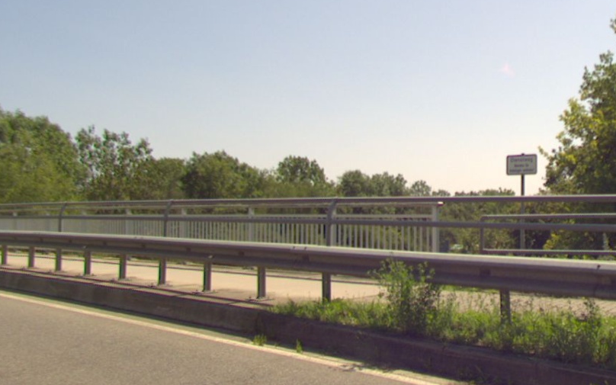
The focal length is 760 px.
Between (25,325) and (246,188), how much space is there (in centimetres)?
6830

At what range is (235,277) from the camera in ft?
44.9

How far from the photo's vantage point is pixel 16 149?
49.7 m

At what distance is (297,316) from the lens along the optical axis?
8.61 metres

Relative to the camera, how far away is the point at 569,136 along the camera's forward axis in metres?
22.6

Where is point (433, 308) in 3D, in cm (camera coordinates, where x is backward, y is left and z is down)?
(-716, -120, 108)

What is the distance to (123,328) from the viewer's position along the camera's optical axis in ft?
32.2

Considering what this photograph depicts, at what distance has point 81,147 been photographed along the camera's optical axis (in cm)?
6255

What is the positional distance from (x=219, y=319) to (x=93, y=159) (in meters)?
54.7

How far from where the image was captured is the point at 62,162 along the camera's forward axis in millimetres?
55208

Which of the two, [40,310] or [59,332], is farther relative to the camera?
[40,310]

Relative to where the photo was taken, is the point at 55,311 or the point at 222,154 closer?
the point at 55,311

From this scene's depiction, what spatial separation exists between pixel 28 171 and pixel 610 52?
3675cm

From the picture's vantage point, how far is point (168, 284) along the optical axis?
1254cm

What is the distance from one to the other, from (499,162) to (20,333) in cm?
734

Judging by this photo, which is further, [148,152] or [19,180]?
[148,152]

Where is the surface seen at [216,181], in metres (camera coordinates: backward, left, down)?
(-71.58, 7.89, -0.96)

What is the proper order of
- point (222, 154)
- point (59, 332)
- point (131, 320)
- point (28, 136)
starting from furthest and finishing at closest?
1. point (222, 154)
2. point (28, 136)
3. point (131, 320)
4. point (59, 332)

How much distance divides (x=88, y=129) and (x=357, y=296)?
56086mm

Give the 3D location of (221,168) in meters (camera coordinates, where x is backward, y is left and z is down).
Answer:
(-70.91, 7.41, -2.05)

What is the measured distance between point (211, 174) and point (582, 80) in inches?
1854

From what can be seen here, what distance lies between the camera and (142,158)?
6370 cm

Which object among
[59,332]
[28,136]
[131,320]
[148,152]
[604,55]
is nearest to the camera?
[59,332]
